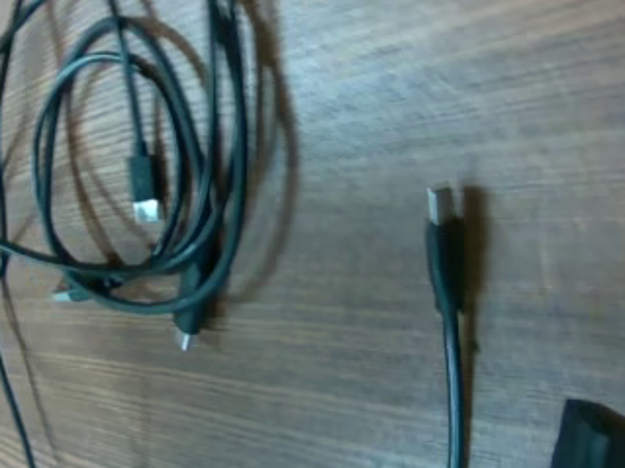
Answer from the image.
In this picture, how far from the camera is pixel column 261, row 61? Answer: 0.178 metres
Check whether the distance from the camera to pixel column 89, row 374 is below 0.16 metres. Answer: Nope
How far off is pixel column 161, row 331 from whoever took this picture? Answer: 0.226 metres
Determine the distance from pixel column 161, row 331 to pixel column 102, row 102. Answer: 0.087 metres
